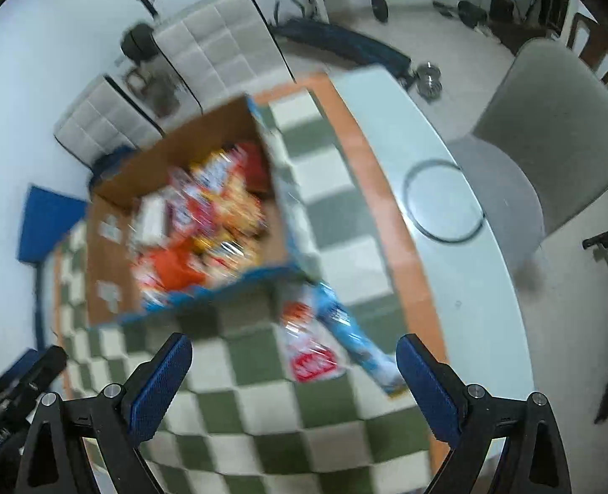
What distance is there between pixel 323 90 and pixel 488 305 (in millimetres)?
425

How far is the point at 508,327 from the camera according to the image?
24.7 centimetres

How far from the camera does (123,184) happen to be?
1.161ft

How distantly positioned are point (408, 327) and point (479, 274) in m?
0.119

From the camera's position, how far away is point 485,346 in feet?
0.817

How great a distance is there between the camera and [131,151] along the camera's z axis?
899 mm

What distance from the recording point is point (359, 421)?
26.0cm

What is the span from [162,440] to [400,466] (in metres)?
0.384

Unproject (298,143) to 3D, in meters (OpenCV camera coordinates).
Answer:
(-0.008, -0.162, 0.382)

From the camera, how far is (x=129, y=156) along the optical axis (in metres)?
0.884

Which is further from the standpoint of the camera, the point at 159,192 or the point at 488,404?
the point at 159,192

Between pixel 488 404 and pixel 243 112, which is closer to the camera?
pixel 488 404

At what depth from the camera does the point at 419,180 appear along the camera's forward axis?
326 millimetres

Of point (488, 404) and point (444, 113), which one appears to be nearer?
point (488, 404)

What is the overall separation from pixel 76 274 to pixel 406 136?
76.3 centimetres

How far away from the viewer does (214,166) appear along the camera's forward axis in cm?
35.5

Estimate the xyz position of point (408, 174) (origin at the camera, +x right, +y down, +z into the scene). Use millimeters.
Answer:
(145, -102, 332)

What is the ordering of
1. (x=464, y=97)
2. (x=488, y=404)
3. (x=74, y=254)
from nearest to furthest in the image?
(x=488, y=404), (x=74, y=254), (x=464, y=97)

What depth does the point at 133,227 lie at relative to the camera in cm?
41.5

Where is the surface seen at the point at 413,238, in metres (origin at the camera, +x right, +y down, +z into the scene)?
(0.138, -0.012, 0.307)

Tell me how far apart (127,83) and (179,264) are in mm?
1843

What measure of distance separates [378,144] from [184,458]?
1.941 feet

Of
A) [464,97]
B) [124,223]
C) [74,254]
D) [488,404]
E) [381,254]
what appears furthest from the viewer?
[464,97]
